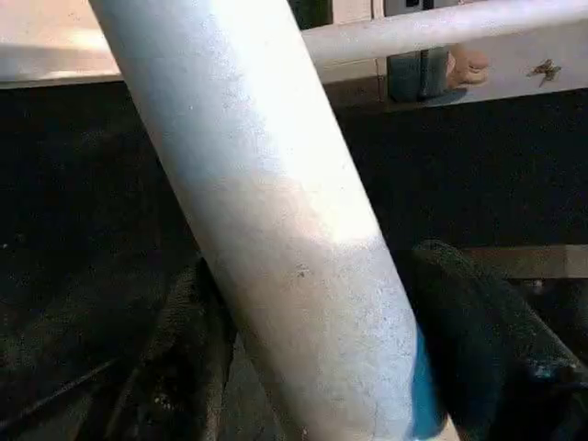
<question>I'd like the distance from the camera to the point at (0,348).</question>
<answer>about 15 cm</answer>
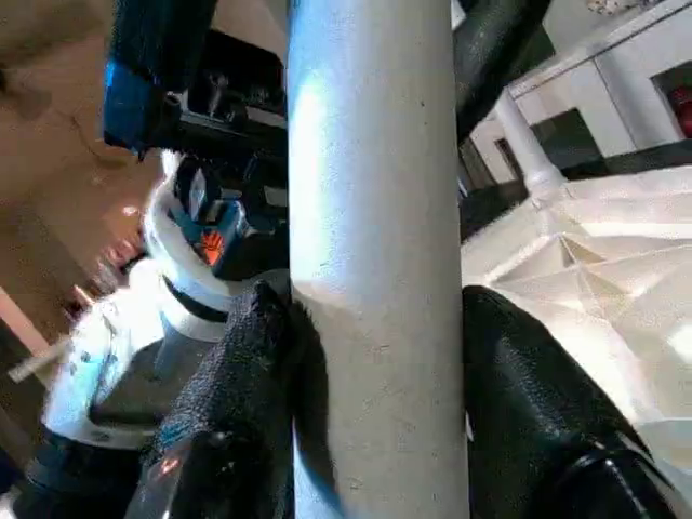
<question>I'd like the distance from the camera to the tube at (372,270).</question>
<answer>about 9 cm</answer>
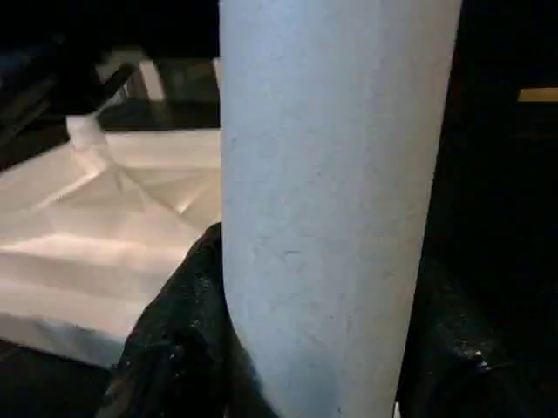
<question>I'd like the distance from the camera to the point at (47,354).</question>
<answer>about 22 cm</answer>
